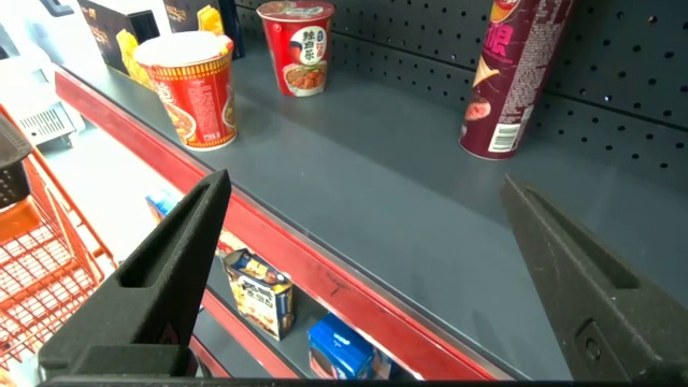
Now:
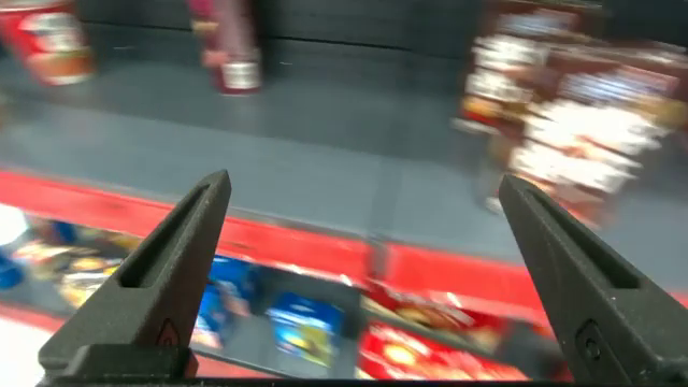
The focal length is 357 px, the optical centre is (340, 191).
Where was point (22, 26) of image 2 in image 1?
[293, 37]
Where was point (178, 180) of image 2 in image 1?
[418, 255]
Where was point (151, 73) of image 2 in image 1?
[382, 99]
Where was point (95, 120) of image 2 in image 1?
[328, 145]
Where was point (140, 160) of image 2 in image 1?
[373, 211]
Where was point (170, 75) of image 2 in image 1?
[401, 106]
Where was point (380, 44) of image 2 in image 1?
out of view
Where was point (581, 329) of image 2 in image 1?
on the gripper
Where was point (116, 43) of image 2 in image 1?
[351, 57]
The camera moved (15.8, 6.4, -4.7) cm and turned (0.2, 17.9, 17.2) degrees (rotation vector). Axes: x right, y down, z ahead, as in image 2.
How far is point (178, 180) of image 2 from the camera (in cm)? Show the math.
Same point in image 1: (418, 255)
Lens distortion: small
Corrected for the turn = (418, 255) rotated by (-0.2, -17.9, -17.2) degrees = (322, 246)
Disparity in x = 322 - 178 = 144 px
Pixels from centre = 322 - 340 = -18 px
Depth = (focal length * move right - pixels from centre * move ahead) / disparity = (357 * 15.8 - (-18) * (-4.7)) / 144 = (5640.6 - 84.6) / 144 = 5556 / 144 = 38.6 cm
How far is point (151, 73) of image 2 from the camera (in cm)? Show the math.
Same point in image 1: (382, 99)
Lens distortion: small
Corrected for the turn = (382, 99) rotated by (-0.2, -17.9, -17.2) degrees = (241, 107)
Disparity in x = 241 - 151 = 90 px
Pixels from centre = 241 - 340 = -99 px
Depth = (focal length * move right - pixels from centre * move ahead) / disparity = (357 * 15.8 - (-99) * (-4.7)) / 90 = (5640.6 - 465.3) / 90 = 5175.3 / 90 = 57.5 cm
